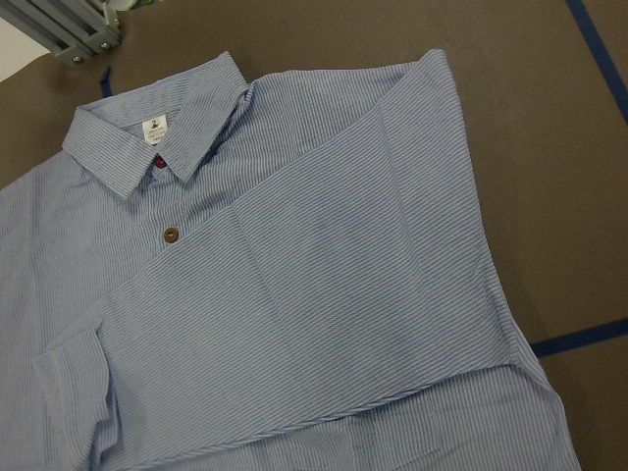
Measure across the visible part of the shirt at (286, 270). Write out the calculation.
Actual size ≈ 28.8 cm
Edge pixels: (286, 72), (287, 435)
Size in the image = √((287 - 286)² + (435 - 72)²) = 363 px
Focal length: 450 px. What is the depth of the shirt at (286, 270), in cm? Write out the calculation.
Depth = focal length × actual size / size in the image = 450 × 28.8 / 363 = 35.7 cm
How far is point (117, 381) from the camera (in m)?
0.375
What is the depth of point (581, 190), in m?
0.312
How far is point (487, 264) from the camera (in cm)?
30.8
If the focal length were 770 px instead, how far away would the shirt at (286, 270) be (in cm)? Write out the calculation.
Depth = focal length × actual size / size in the image = 770 × 28.8 / 363 = 61.1 cm
